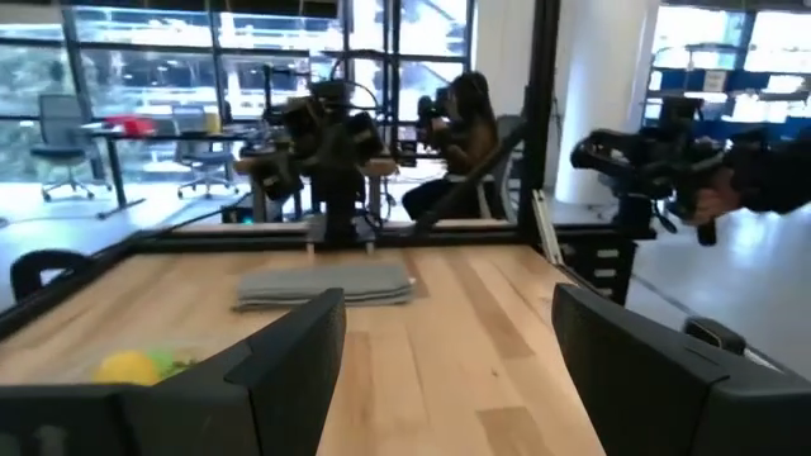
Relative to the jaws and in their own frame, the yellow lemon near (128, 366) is 216 millimeters left, 138 millimeters down and 147 millimeters forward.
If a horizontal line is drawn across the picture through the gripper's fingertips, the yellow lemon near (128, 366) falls below it.
